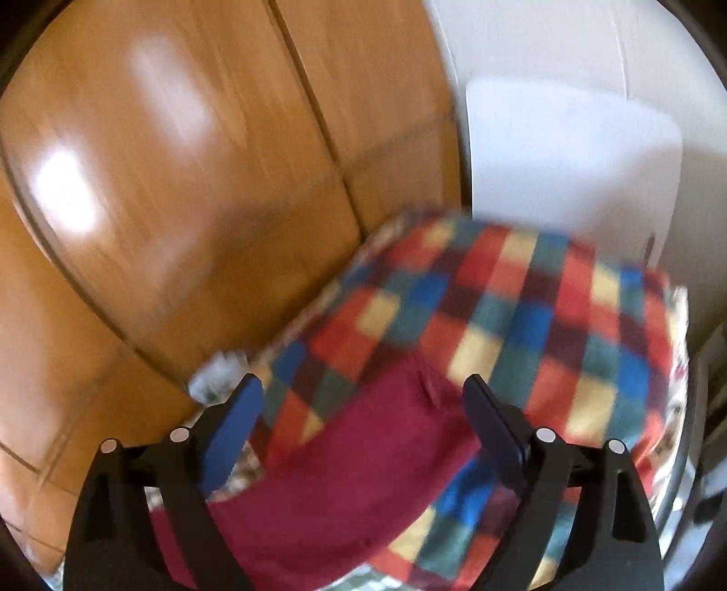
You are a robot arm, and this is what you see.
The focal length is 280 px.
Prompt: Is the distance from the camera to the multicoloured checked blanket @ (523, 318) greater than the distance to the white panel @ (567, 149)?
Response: No

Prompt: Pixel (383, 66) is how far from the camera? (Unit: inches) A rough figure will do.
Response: 13 in

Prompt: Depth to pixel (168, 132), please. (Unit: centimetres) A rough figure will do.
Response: 20 cm

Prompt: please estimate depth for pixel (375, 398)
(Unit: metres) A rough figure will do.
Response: 0.23 m

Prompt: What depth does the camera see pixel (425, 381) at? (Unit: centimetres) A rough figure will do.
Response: 22 cm

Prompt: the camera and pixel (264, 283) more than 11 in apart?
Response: Yes

